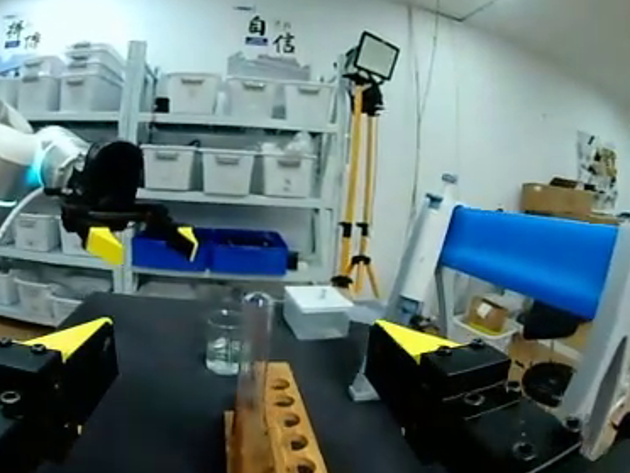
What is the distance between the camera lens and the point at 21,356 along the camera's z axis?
56 mm

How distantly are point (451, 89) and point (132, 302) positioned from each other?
291.8 centimetres

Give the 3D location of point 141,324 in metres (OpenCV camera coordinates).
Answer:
(-0.319, 0.174, 0.603)

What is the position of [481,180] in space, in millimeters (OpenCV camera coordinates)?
(1501, -448, 2907)

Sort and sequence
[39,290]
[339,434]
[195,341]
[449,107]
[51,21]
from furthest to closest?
[449,107] > [51,21] > [39,290] > [195,341] > [339,434]

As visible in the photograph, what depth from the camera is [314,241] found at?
2.468 meters

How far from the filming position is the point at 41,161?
1.286 feet

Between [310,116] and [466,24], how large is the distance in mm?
2114

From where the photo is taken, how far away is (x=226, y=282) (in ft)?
7.360

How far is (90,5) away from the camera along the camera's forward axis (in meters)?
1.877

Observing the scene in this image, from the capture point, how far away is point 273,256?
6.211 feet

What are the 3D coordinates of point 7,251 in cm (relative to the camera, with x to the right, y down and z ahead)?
(-181.1, 14.8, 155.5)

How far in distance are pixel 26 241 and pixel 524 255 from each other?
2292 mm

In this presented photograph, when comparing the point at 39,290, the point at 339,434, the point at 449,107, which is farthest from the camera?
the point at 449,107

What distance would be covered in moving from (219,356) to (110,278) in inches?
71.72

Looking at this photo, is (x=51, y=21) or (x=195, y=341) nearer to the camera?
(x=195, y=341)

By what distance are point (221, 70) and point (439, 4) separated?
194.8 centimetres

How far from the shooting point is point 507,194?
9.874ft

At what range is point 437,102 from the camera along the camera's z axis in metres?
2.698

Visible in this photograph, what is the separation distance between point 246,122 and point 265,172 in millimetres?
284

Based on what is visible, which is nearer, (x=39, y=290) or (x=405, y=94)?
(x=39, y=290)

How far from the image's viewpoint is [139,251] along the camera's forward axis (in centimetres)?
173.3

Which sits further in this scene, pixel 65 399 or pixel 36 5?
pixel 36 5
